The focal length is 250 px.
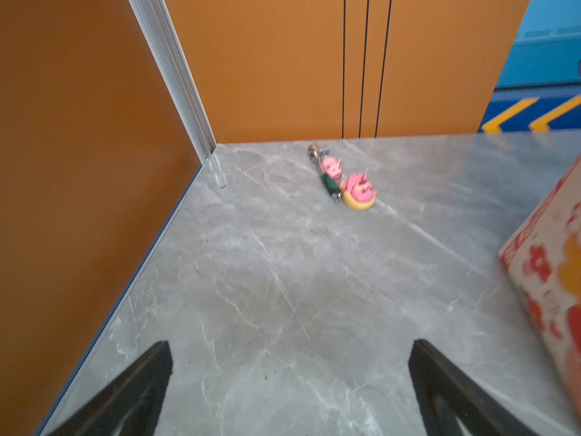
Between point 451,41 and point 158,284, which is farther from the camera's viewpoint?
point 451,41

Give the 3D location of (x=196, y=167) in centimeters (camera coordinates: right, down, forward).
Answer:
(-23.0, -11.7, 61.0)

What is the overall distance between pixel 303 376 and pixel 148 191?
0.390m

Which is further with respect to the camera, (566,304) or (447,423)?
(566,304)

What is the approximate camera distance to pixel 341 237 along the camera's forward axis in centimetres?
38.0

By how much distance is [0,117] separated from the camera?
0.867 ft

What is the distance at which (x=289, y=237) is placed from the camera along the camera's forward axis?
0.395 meters

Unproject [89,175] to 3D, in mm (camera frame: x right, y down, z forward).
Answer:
(-288, -56, 356)

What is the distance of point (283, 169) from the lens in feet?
1.685

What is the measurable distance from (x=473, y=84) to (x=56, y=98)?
0.665 meters

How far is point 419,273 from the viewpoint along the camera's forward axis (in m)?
0.321

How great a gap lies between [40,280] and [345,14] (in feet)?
1.880

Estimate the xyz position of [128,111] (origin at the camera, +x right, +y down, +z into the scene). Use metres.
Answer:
(-0.273, -0.168, 0.418)

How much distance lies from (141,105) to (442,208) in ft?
1.761

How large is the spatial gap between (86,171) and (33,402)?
0.267 m

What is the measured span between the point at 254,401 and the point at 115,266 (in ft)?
0.969

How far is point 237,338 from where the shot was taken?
30.5 cm

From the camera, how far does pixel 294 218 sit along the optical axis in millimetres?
420

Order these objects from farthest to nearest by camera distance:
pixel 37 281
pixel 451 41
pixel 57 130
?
pixel 451 41 → pixel 57 130 → pixel 37 281

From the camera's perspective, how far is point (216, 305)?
33.7cm

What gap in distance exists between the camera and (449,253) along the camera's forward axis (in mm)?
334

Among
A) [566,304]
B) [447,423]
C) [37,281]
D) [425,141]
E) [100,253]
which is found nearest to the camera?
[447,423]

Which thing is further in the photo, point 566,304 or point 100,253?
point 100,253
